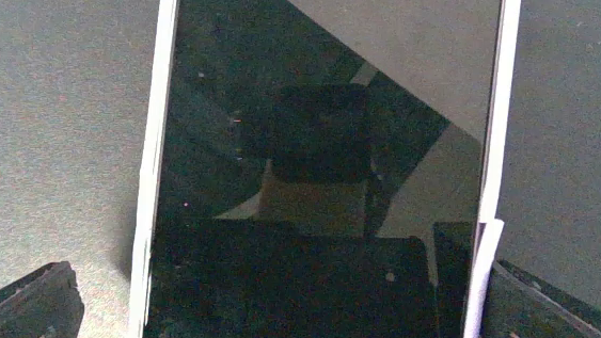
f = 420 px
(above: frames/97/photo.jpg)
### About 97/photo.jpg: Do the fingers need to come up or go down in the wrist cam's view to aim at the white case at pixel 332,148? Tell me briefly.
Up, toward the white case at pixel 332,148.

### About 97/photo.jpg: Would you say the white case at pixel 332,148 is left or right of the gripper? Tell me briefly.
Should be right.

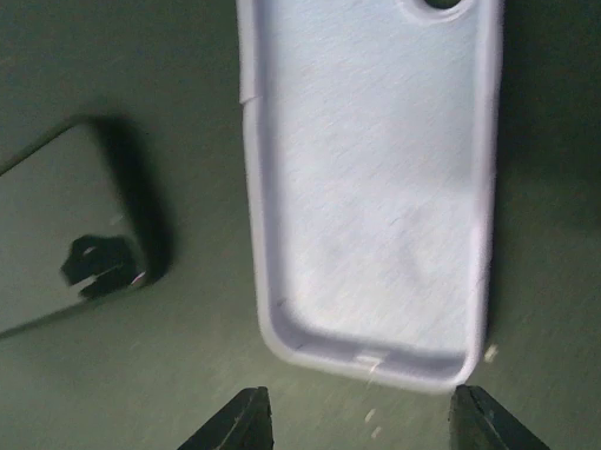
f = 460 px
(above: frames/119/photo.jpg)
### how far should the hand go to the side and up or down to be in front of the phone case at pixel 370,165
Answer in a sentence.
The move is 0.3 cm to the right and 3.2 cm up.

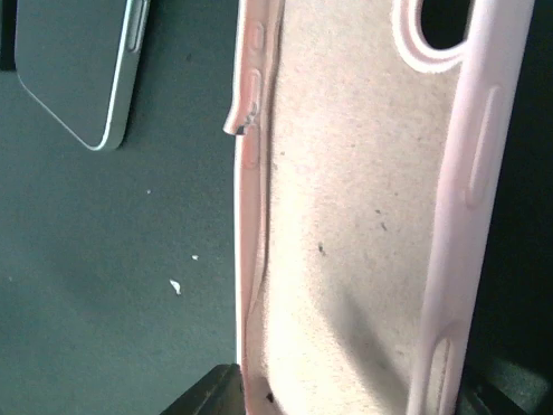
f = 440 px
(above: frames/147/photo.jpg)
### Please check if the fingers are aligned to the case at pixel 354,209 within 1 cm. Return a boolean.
false

